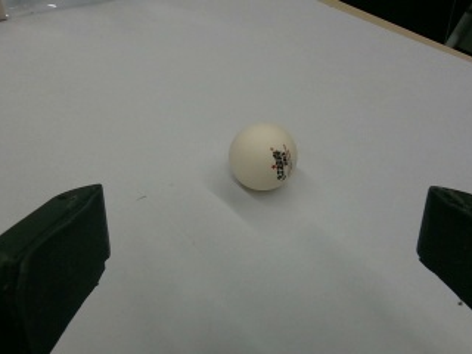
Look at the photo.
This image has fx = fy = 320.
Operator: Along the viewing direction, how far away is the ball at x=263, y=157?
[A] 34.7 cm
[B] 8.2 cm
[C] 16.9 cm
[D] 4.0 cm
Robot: [C] 16.9 cm
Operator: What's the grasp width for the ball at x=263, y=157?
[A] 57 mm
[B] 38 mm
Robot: [B] 38 mm
